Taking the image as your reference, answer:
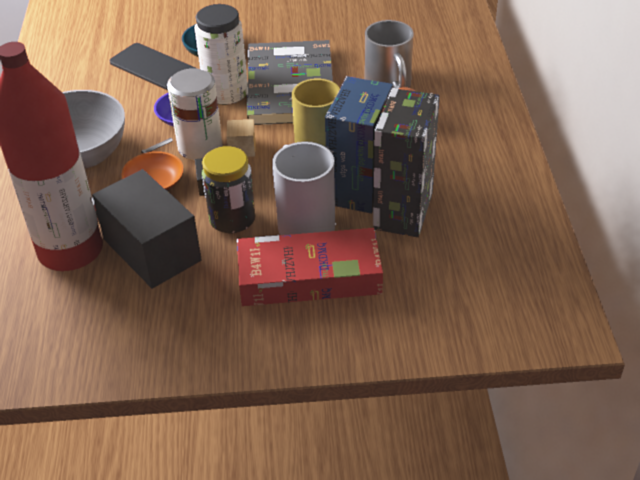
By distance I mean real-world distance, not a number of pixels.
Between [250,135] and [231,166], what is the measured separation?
166 millimetres

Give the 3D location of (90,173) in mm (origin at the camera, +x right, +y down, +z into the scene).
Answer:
(-333, -96, 1394)

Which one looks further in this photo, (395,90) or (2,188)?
(2,188)

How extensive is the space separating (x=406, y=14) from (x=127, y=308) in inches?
30.76

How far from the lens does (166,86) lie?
60.26 inches

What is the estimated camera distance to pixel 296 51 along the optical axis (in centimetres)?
157.1

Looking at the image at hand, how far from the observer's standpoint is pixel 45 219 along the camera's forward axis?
1189mm

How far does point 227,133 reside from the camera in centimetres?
139.0

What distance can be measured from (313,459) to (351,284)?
3.330 feet

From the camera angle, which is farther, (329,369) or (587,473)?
(587,473)

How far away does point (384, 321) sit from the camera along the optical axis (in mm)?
1177

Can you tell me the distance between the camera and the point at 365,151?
124.3 cm

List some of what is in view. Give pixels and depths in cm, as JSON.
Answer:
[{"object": "bottle", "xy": [46, 165], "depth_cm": 113.3}, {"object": "phone", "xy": [148, 64], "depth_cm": 157.6}]

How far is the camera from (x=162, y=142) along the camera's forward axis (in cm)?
143.3

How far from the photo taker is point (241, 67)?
4.822 feet

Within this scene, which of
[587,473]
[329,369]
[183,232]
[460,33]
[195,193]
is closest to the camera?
[329,369]

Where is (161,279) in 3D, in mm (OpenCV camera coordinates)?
(-202, 50, 1227)

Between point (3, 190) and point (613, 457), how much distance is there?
0.95 metres
